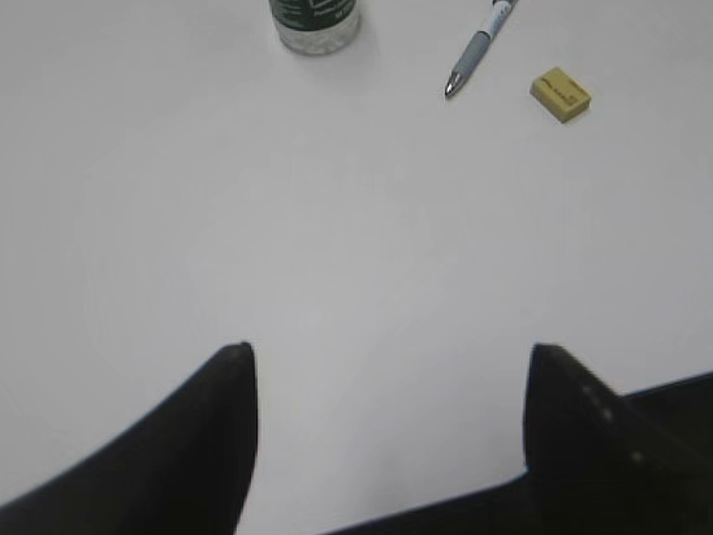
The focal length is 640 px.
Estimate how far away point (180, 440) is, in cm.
8.4
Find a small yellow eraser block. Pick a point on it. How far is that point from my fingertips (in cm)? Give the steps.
Where the fingertips would meet: at (389, 407), depth: about 12.0 cm
Small yellow eraser block: at (561, 94), depth: about 40.0 cm
Forward = object depth - fingertip depth = 40.0 - 12.0 = 28.0 cm
Right of the fingertips: about 11.3 cm
Down from the fingertips: about -11.3 cm
Distance = sqrt(forward^2 + right^2 + down^2) = sqrt(28.0^2 + 11.3^2 + (-11.3)^2) = 32.2 cm
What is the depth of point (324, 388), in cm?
33.0
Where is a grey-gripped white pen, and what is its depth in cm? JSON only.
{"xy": [492, 25], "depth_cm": 43.2}
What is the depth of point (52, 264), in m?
0.37
